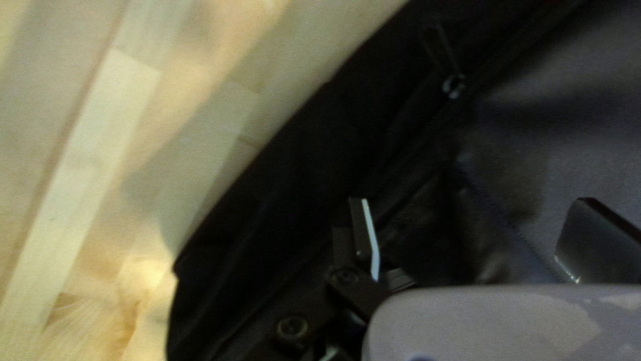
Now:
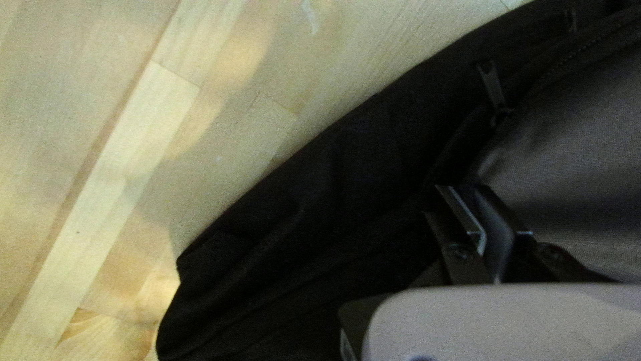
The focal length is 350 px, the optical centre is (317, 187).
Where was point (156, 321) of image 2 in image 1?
[138, 302]
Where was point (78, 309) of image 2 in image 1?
[61, 294]
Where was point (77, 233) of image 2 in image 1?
[53, 219]
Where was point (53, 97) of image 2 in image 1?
[16, 87]
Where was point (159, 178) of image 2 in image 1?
[129, 162]
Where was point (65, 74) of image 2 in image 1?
[26, 64]
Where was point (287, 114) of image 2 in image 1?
[249, 93]
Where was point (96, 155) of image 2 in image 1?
[65, 142]
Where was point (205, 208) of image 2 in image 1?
[176, 189]
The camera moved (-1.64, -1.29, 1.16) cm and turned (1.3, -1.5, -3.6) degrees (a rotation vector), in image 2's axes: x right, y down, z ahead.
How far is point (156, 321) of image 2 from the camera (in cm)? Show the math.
Same point in image 1: (138, 302)
Lens distortion: small
Corrected for the turn = (138, 302) rotated by (-1.3, 1.5, 3.6) degrees = (141, 298)
Shift in y = 298 - 321 = -23 px
Pixels from centre = 298 - 187 = 111 px
Depth = (focal length × move down - pixels from centre × move ahead) / shift = (350 × (-1.29) - 111 × 1.16) / (-23) = (-451.5 - 128.76) / (-23) = -580.26 / (-23) = 25.2 cm
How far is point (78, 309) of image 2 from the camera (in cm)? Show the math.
Same point in image 1: (61, 294)
Lens distortion: small
Corrected for the turn = (61, 294) rotated by (-1.3, 1.5, 3.6) degrees = (67, 285)
Shift in y = 285 - 309 = -24 px
Pixels from centre = 285 - 187 = 98 px
Depth = (focal length × move down - pixels from centre × move ahead) / shift = (350 × (-1.29) - 98 × 1.16) / (-24) = (-451.5 - 113.68) / (-24) = -565.18 / (-24) = 23.5 cm
